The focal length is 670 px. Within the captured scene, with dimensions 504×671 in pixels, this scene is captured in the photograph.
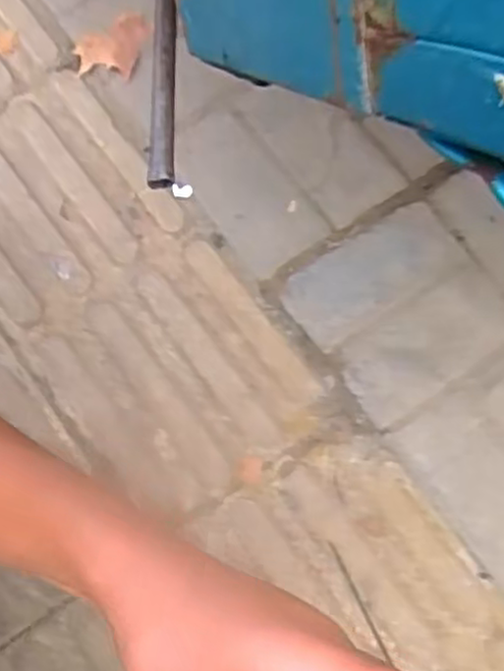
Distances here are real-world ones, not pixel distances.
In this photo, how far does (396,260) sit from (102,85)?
377mm

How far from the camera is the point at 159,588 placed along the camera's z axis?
0.759 ft

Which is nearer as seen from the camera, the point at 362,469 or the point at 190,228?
the point at 362,469

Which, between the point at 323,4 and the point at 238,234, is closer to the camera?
the point at 323,4

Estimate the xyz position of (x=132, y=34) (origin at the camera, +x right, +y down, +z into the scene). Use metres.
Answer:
(-0.138, -0.321, 0.802)

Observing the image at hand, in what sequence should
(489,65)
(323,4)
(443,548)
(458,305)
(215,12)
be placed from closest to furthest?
1. (489,65)
2. (323,4)
3. (215,12)
4. (443,548)
5. (458,305)

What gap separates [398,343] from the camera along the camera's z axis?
71.3 cm

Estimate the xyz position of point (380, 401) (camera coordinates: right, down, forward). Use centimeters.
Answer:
(12.6, 7.3, 69.5)

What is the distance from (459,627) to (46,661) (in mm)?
391

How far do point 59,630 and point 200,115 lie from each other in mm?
564

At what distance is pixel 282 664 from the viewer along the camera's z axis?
21.7 centimetres

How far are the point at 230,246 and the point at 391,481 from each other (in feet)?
0.964

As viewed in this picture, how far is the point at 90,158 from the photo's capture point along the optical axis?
769 mm

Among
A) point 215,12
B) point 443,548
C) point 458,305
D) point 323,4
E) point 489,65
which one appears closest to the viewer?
point 489,65

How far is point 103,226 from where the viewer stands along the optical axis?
2.416 ft

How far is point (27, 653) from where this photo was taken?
57.3 cm

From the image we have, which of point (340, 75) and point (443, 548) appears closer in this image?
point (340, 75)

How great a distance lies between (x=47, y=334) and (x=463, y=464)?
437 millimetres

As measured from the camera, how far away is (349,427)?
2.255 ft

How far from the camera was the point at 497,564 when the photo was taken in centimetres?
65.0

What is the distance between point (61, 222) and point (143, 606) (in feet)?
1.874

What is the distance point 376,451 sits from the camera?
67.8 centimetres

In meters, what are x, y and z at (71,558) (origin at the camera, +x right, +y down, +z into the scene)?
(-0.070, 0.087, 0.245)
